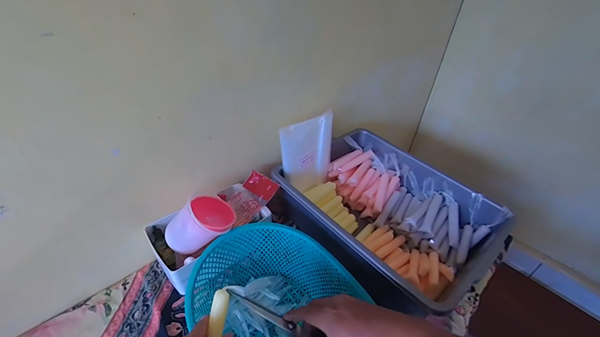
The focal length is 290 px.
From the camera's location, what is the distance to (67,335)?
430 millimetres

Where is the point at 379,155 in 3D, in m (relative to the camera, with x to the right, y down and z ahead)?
(0.197, -0.031, 0.706)

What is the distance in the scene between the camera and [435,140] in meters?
1.168

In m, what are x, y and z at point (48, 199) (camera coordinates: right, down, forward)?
(-0.333, 0.042, 0.380)

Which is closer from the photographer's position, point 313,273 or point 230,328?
point 230,328

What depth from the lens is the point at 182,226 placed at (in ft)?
1.485

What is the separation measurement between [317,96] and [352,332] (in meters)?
0.476

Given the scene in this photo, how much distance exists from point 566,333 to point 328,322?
964 millimetres

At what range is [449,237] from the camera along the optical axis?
1.848 feet

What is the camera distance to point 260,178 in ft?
1.874

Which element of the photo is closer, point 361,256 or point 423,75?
point 361,256

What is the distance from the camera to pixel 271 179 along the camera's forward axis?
565 millimetres

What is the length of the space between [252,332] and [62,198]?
33.4 centimetres

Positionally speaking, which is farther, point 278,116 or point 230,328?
point 278,116

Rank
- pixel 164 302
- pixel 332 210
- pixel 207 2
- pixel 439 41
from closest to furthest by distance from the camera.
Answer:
pixel 207 2 < pixel 164 302 < pixel 332 210 < pixel 439 41

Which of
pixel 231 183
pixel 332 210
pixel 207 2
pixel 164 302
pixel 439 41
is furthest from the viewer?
pixel 439 41

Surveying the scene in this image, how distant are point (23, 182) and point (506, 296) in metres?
1.195

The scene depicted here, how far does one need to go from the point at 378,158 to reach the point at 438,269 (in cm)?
28.7

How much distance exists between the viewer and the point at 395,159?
0.663m

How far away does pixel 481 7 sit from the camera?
82.0cm

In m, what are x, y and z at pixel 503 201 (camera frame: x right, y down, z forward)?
(0.817, 0.134, 1.148)

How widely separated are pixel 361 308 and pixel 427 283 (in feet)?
0.640

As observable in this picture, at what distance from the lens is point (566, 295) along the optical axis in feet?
3.115
